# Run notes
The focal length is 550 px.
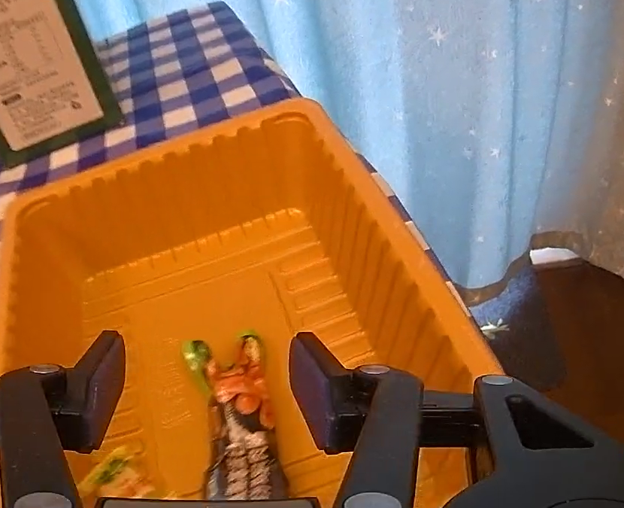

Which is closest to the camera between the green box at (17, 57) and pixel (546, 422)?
pixel (546, 422)
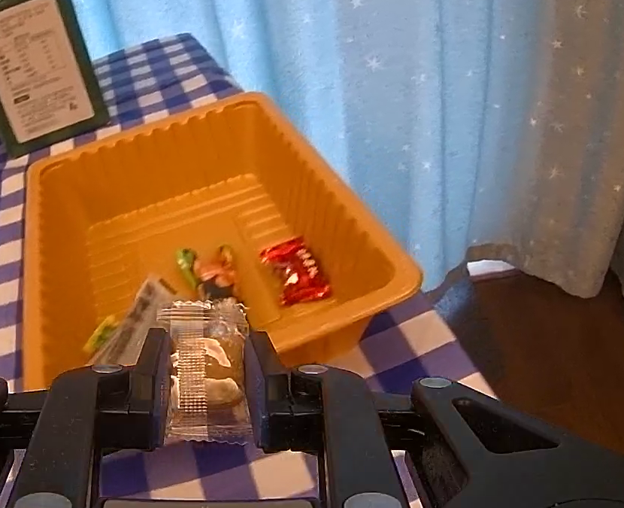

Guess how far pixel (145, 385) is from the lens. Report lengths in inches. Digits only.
3.8
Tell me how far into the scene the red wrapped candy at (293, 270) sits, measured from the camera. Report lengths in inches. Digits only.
15.0
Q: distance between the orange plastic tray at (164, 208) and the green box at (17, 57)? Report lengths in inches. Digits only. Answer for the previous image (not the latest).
8.3
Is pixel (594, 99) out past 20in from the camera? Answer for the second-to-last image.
Yes
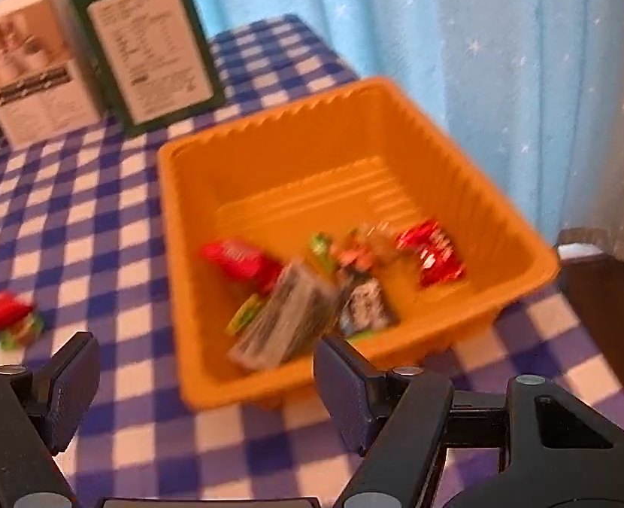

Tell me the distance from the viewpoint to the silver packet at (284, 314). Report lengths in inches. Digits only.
13.8
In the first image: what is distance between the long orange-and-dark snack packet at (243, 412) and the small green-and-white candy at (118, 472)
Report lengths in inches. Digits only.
2.8
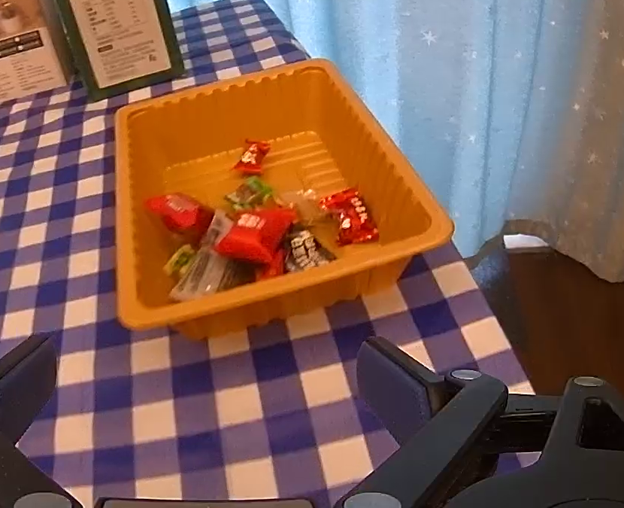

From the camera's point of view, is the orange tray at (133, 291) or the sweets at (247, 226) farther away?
sweets
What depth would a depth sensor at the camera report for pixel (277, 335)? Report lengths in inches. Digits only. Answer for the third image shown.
13.4
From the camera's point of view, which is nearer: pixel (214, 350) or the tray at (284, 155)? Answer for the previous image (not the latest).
pixel (214, 350)
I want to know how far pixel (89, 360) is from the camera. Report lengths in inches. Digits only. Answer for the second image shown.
13.0
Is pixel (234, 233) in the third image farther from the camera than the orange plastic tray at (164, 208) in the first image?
Yes
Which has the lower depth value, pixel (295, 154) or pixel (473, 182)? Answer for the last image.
pixel (295, 154)
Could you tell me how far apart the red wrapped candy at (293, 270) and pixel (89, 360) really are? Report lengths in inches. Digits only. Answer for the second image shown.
5.8
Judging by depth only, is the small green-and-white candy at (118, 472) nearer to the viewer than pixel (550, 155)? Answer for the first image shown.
Yes
